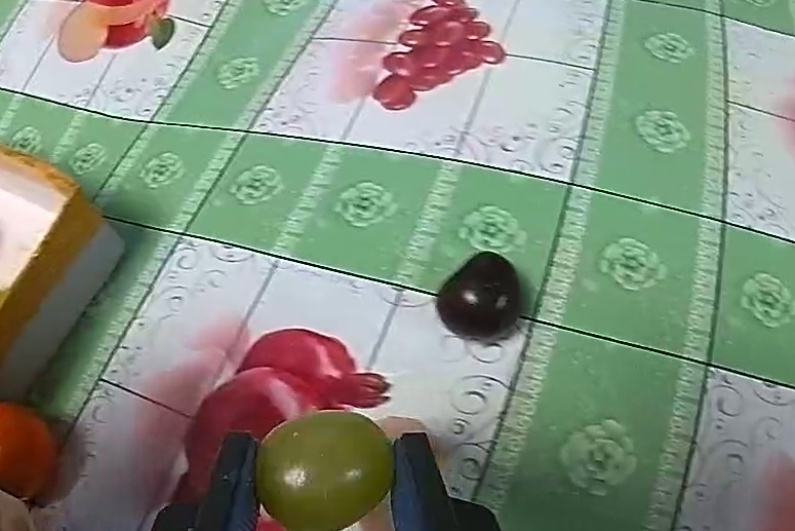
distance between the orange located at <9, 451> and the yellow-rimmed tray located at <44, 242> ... 7.5cm
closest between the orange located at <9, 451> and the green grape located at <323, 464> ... the green grape
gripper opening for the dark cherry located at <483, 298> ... 2.7cm
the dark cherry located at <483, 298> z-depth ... 18.6cm
